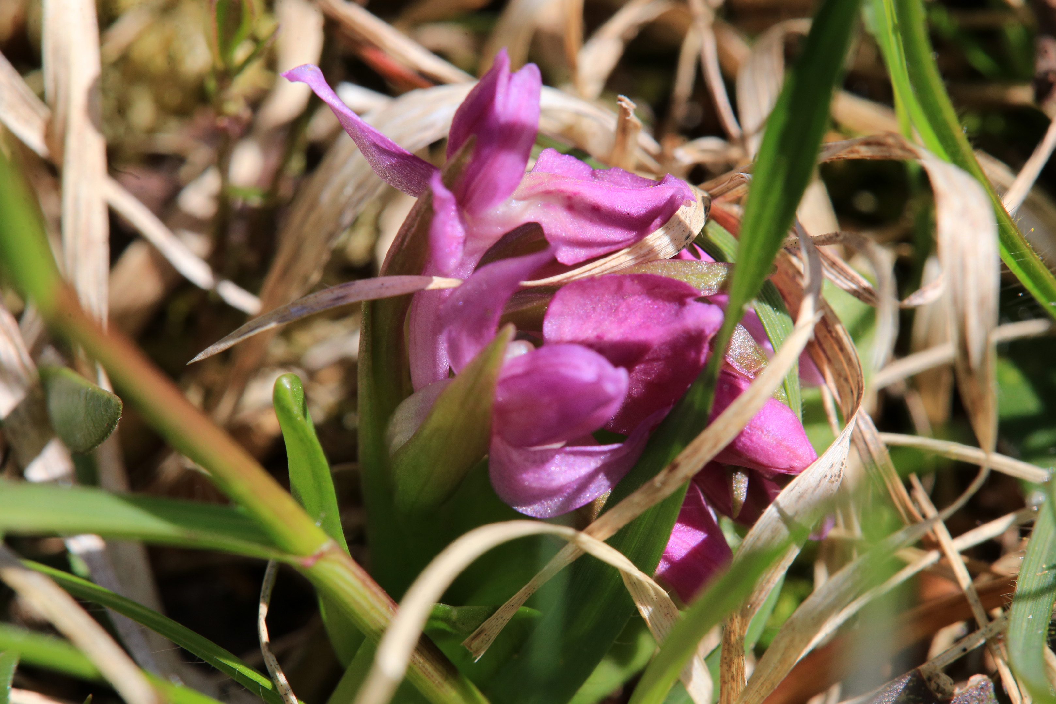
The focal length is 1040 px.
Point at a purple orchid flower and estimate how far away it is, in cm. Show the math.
Pixel: (583, 321)
Edges: (313, 68), (727, 557)
Size in pixels = sqrt((727 - 313)^2 + (557 - 68)^2) = 641 px
Physical size ≈ 4.4 cm
Depth = focal length * physical size / size in pixels = 1040 * 4.4 / 641 = 7.1 cm
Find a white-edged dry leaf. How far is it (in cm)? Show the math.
Pixel: (329, 302)
Edges: (188, 363), (458, 279)
Size in pixels = sqrt((458 - 188)^2 + (363 - 279)^2) = 283 px
Physical size ≈ 2.0 cm
Depth = focal length * physical size / size in pixels = 1040 * 2.0 / 283 = 7.3 cm
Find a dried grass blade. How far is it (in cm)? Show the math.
Pixel: (969, 287)
Edges: (952, 165), (987, 447)
Size in pixels = sqrt((987 - 952)^2 + (447 - 165)^2) = 284 px
Physical size ≈ 2.3 cm
Depth = focal length * physical size / size in pixels = 1040 * 2.3 / 284 = 8.4 cm
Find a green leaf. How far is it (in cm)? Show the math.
Pixel: (314, 496)
Edges: (286, 374), (350, 661)
Size in pixels = sqrt((350 - 286)^2 + (661 - 374)^2) = 294 px
Physical size ≈ 2.0 cm
Depth = focal length * physical size / size in pixels = 1040 * 2.0 / 294 = 7.1 cm
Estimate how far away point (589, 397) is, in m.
0.065
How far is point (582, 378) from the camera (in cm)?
6.5
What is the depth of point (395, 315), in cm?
7.8
